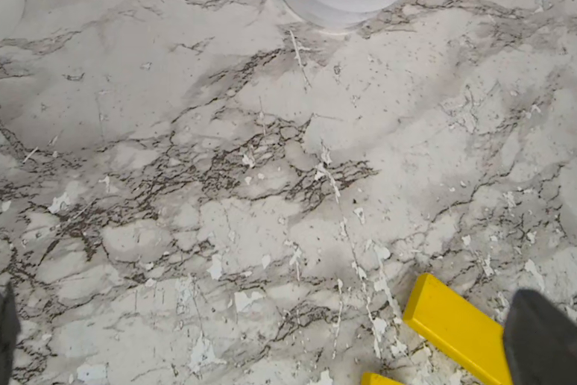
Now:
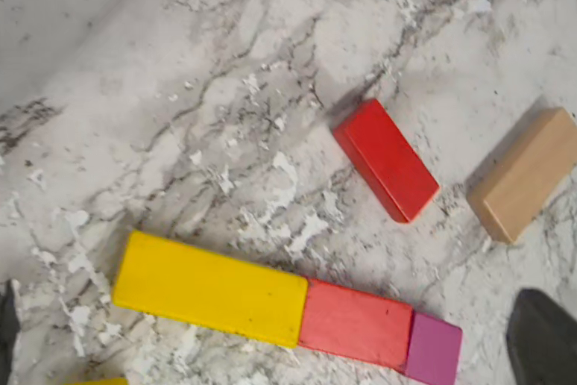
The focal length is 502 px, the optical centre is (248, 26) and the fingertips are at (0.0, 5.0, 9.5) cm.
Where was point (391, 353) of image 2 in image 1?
out of view
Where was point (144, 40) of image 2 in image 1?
[434, 142]
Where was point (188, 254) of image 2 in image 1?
[468, 306]
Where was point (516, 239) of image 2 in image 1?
out of view
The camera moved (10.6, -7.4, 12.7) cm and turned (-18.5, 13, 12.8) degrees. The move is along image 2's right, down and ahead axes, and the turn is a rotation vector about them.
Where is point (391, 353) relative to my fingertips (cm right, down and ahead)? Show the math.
Match in image 1: out of view, so can't triangulate
Depth ≈ 25.5 cm
Right of the camera ≈ 7.2 cm
Down from the camera ≈ 15.5 cm
From the fingertips = (right, down, depth) − fingertips = (7.2, 15.5, 25.5) − (0.0, 5.0, 9.5) = (7.2, 10.5, 16.0) cm
If I closed now, would that point be between the fingertips? no
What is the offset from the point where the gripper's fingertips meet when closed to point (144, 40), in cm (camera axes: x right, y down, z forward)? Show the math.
Match in image 1: (434, 142)
Lens distortion: small
Without the rotation = (434, 142) rotated by (18.5, -13, -12.8) degrees = (313, -52)
Disparity in x = 313 − 144 = 169 px
Pixels from centre = 313 − 248 = 65 px
Depth = (focal length × move right − pixels from centre × move ahead) / disparity = (502 × 10.6 − 65 × 12.7) / 169 = (5321.2 − 825.5) / 169 = 4495.7 / 169 = 26.6 cm
Right of the camera = (x − centre x) × depth / focal length = (144 − 248) × 26.6 / 502 = -5.5 cm
Down from the camera = (y − centre y) × depth / focal length = (40 − 26) × 26.6 / 502 = 0.7 cm
From the fingertips = (right, down, depth) − fingertips = (-5.5, 0.7, 26.6) − (0.0, 5.0, 9.5) = (-5.5, -4.3, 17.1) cm
If I closed now, would that point be between the fingertips? no
